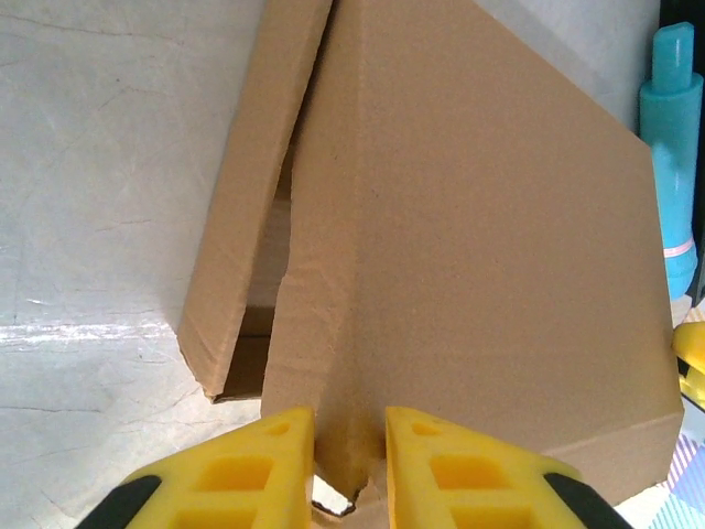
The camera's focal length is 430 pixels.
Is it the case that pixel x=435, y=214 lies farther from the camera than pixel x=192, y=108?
nope
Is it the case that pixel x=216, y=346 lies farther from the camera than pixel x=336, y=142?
yep
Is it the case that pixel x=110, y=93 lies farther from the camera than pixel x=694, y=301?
nope
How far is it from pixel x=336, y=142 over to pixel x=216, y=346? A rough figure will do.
Approximately 7cm.
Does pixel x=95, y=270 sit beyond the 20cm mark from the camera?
nope
